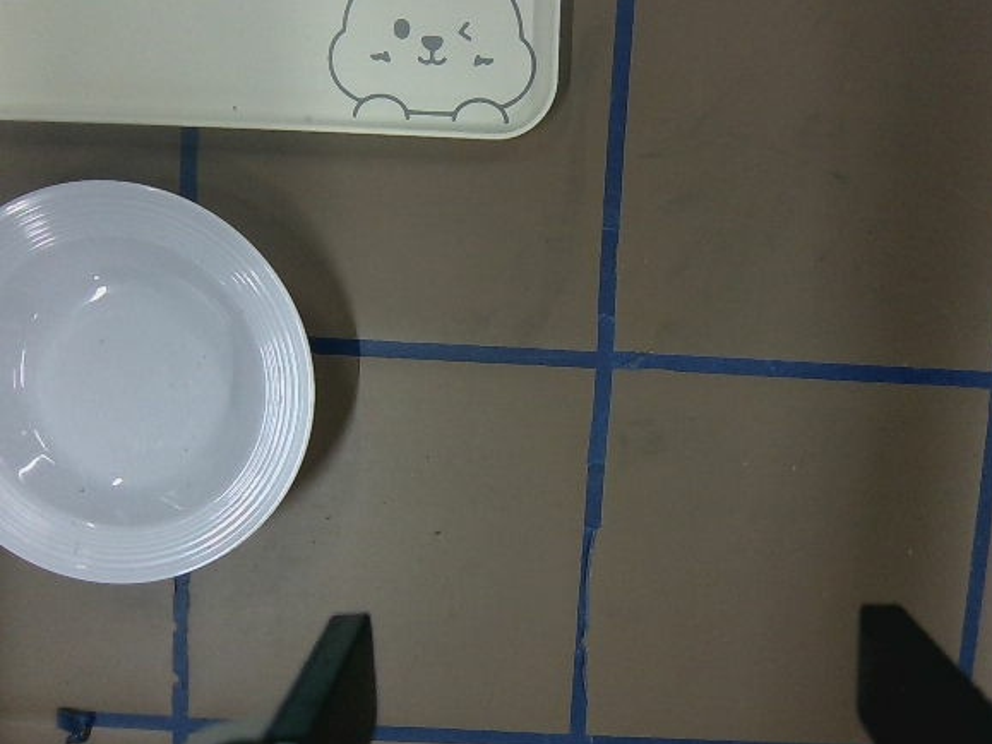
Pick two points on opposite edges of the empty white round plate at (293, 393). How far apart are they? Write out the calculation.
Actual size ≈ 22.1 cm
Opposite edges: (157, 189), (157, 580)
Size in the image = 580 − 189 = 391 px
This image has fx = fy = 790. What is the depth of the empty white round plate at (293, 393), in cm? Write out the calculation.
Depth = focal length × actual size / size in the image = 790 × 22.1 / 391 = 44.7 cm
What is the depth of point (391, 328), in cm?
46.6
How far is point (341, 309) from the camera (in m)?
0.464
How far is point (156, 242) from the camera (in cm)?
43.5
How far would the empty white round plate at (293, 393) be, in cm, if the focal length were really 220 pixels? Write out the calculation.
Depth = focal length × actual size / size in the image = 220 × 22.1 / 391 = 12.4 cm
